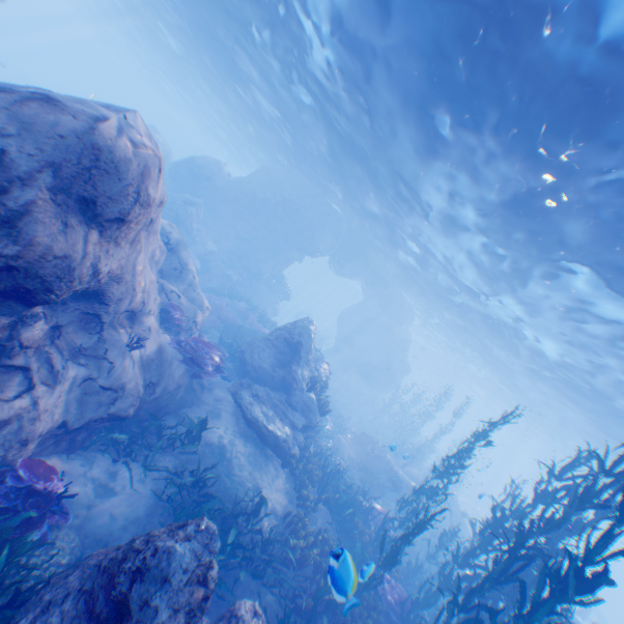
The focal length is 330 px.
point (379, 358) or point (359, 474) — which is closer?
point (359, 474)

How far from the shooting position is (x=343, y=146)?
18115 mm

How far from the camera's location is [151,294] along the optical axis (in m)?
9.02

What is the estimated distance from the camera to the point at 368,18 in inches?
388

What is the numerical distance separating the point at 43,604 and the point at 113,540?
275cm

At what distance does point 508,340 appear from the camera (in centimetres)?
2284

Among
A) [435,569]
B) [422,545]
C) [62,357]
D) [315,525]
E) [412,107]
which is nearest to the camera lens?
[62,357]

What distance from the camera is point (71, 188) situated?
5118 mm

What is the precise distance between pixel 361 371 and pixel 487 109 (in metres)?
30.5

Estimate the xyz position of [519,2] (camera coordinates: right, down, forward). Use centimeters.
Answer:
(422, -629, 667)

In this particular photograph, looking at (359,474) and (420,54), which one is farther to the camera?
(359,474)

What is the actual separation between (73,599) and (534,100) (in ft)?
41.7

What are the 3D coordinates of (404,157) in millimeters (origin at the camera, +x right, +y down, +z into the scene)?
(4036, -6747, 14372)

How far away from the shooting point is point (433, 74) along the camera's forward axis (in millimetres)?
9691

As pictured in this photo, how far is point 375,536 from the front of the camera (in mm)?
11095

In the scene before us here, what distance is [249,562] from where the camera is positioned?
300 inches

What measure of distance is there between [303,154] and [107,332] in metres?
21.1

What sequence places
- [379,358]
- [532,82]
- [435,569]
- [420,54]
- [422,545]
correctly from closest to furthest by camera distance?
[532,82] → [420,54] → [435,569] → [422,545] → [379,358]

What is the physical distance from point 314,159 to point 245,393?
18.1 metres

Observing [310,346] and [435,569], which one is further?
[435,569]

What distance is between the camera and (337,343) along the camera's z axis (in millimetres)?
40185

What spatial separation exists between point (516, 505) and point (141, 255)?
11859 millimetres

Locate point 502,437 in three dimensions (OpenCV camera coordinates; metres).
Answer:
(44.96, 29.79, 78.59)
